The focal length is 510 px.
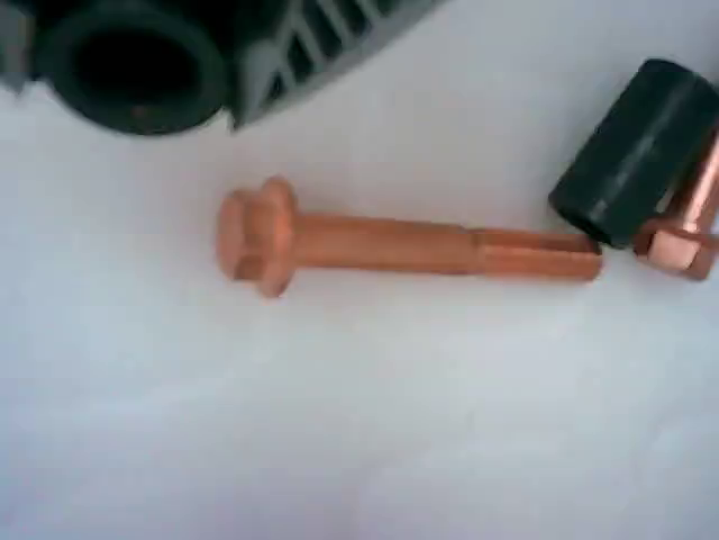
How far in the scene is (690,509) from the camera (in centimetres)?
15.7

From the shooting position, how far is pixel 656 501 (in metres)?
0.160

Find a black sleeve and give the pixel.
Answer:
(128, 66)

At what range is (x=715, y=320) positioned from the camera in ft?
0.547
